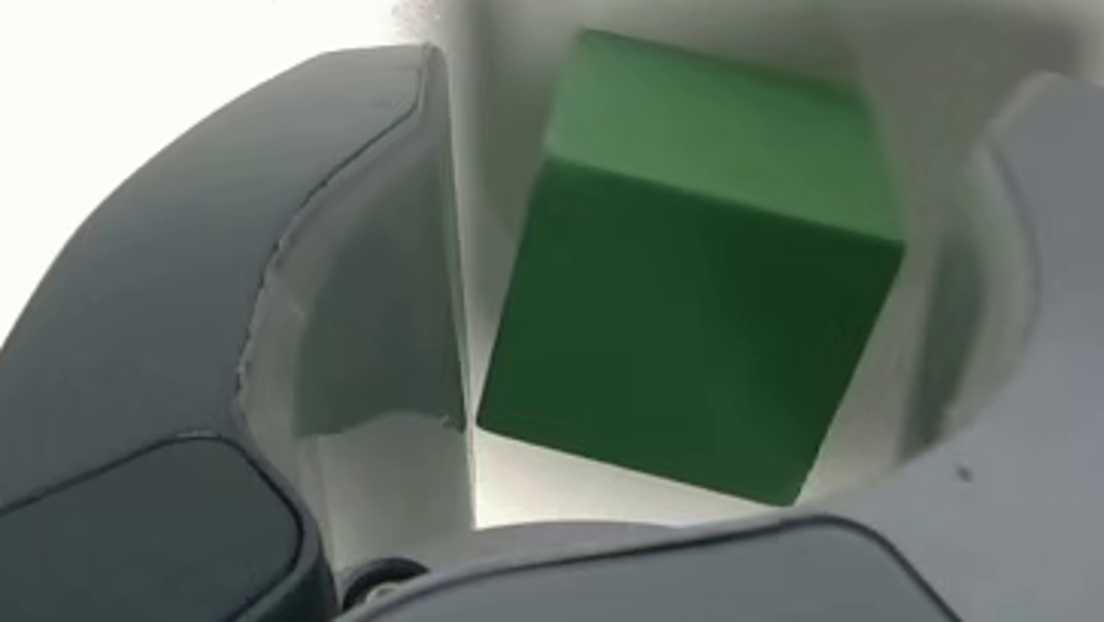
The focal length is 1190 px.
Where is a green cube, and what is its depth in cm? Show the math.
Location: (714, 241)
Edge pixels: (524, 226), (878, 314)
Size in the image = √((878 - 524)² + (314 - 226)²) = 365 px
Actual size ≈ 3.8 cm
Depth = focal length · actual size / size in the image = 1190 · 3.8 / 365 = 12.4 cm
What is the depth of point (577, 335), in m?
0.13
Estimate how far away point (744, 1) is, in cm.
15.5
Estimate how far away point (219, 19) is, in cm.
17.1
